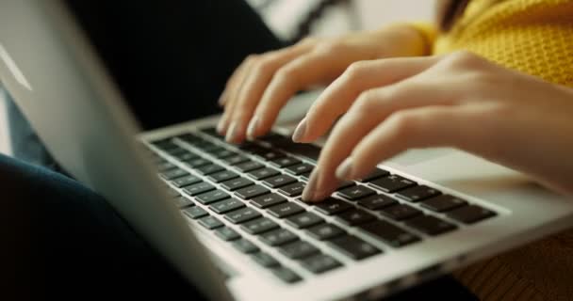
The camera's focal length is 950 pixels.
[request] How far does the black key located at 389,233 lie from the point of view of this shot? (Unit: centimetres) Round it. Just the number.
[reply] 46
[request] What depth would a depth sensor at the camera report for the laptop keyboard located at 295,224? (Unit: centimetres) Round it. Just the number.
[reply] 48
